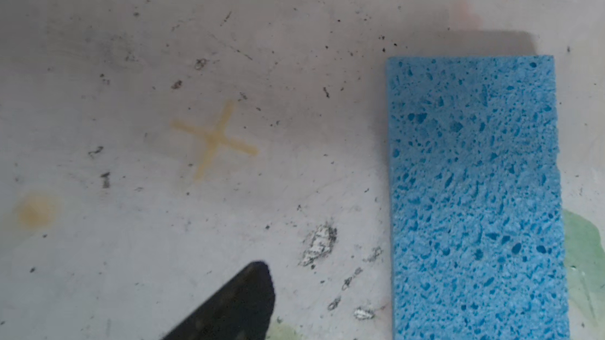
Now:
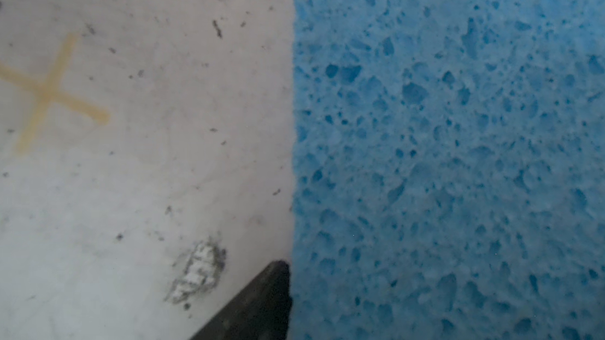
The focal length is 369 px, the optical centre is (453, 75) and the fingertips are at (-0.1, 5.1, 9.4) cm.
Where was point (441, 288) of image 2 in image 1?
[474, 232]
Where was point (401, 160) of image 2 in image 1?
[450, 163]
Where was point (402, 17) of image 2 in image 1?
[447, 85]
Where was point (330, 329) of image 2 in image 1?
[415, 263]
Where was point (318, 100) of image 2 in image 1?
[404, 133]
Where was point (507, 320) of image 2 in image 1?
[508, 245]
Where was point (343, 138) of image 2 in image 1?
[419, 154]
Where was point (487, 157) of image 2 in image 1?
[495, 159]
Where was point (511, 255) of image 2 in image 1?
[509, 211]
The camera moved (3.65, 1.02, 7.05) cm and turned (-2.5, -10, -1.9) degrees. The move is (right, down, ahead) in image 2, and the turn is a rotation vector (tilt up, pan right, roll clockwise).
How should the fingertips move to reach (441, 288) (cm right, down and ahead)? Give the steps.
Match in image 1: (474, 232)
Lens distortion: small
Without the rotation = (474, 232) rotated by (2.5, 10, 1.9) degrees = (534, 218)
Parallax in x = 534 - 441 = 93 px
Pixels from centre = 534 - 453 = 81 px
Depth = (focal length * move right - pixels from centre * move ahead) / parallax = (369 * 3.65 - 81 * 7.05) / 93 = (1346.85 - 571.05) / 93 = 775.8 / 93 = 8.3 cm
Right of the camera ≈ -0.3 cm
Down from the camera ≈ 4.5 cm
From the fingertips = (right, down, depth) - fingertips = (-0.3, 4.5, 8.3) - (-0.1, 5.1, 9.4) = (-0.2, -0.6, -1.1) cm
Between the fingers? yes
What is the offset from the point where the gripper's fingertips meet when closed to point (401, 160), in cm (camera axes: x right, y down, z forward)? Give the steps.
Match in image 1: (450, 163)
Lens distortion: small
Without the rotation = (450, 163) rotated by (2.5, 10, 1.9) degrees = (512, 148)
Parallax in x = 512 - 401 = 111 px
Pixels from centre = 512 - 453 = 59 px
Depth = (focal length * move right - pixels from centre * move ahead) / parallax = (369 * 3.65 - 59 * 7.05) / 111 = (1346.85 - 415.95) / 111 = 930.9 / 111 = 8.4 cm
Right of the camera = (x - centre x) * depth / focal length = (401 - 453) * 8.4 / 369 = -1.2 cm
Down from the camera = (y - centre y) * depth / focal length = (160 - 75) * 8.4 / 369 = 1.9 cm
From the fingertips = (right, down, depth) - fingertips = (-1.2, 1.9, 8.4) - (-0.1, 5.1, 9.4) = (-1.1, -3.2, -1.0) cm
Between the fingers? no
